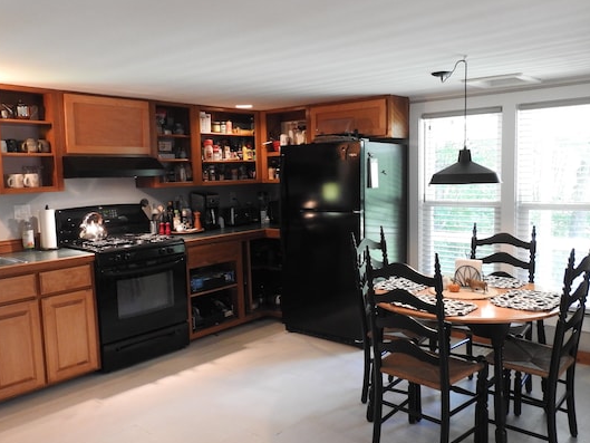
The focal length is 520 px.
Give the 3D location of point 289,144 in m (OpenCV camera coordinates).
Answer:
(-0.06, -0.76, 5.12)

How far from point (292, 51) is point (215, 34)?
52cm

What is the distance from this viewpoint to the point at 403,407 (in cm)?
299

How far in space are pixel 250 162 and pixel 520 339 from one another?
3.34 metres

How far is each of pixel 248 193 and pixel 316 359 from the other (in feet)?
7.53

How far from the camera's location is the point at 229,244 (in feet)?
15.7

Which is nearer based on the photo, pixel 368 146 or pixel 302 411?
pixel 302 411

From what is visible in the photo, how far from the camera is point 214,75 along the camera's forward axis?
3.38 m

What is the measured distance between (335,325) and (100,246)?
2.00 m

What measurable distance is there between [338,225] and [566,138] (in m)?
1.85

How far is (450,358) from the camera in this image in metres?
2.76

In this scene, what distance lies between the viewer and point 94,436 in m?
2.96

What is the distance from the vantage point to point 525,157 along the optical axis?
413cm

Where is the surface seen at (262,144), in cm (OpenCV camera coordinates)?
(-34, -80, 538)

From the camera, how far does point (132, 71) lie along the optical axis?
10.5ft

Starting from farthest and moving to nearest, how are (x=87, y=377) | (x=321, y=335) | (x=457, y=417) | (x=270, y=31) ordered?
1. (x=321, y=335)
2. (x=87, y=377)
3. (x=457, y=417)
4. (x=270, y=31)

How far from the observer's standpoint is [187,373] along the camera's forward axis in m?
3.85

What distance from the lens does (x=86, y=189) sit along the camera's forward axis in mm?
4353

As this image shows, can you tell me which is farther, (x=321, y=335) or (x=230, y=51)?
(x=321, y=335)

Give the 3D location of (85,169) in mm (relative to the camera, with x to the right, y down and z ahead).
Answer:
(-1575, -394, 3886)

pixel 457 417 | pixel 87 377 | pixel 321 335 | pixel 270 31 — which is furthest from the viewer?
pixel 321 335

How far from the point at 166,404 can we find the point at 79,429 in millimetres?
528

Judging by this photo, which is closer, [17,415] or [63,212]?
[17,415]
